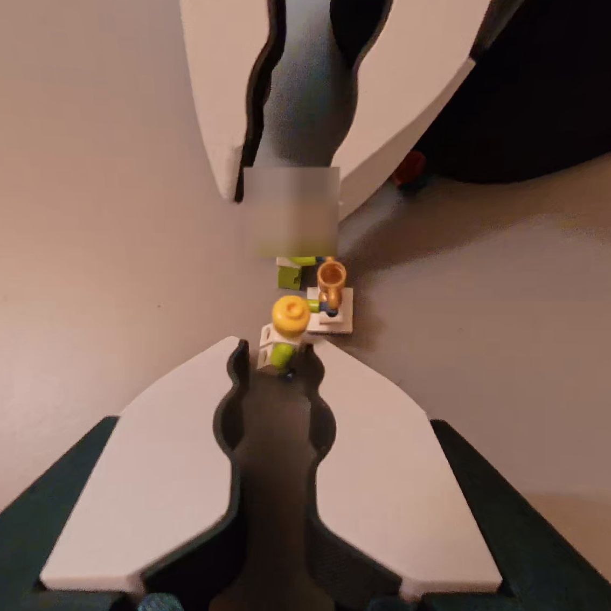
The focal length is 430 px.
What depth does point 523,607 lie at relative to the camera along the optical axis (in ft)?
0.184

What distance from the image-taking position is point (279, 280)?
0.513 feet

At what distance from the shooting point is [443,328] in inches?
6.30

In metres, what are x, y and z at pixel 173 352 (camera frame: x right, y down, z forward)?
(-0.047, 0.018, 0.148)

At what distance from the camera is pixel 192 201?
170 millimetres

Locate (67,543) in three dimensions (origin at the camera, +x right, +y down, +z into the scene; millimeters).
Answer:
(-37, 37, 59)

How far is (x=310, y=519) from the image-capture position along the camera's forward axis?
6.8 cm

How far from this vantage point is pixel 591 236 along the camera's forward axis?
0.587 ft

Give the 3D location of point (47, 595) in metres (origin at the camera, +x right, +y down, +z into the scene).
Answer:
(-0.036, 0.040, 0.052)

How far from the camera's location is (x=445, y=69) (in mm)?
116

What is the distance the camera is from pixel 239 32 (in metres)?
0.117

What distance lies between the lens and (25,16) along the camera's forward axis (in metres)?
0.193
